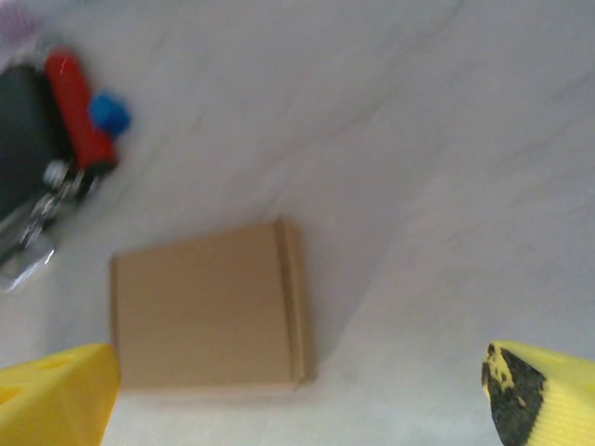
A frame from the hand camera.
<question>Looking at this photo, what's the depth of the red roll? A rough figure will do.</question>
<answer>around 0.44 m</answer>
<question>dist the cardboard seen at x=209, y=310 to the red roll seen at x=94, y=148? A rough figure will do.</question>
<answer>around 0.26 m</answer>
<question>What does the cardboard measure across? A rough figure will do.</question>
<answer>around 0.13 m</answer>
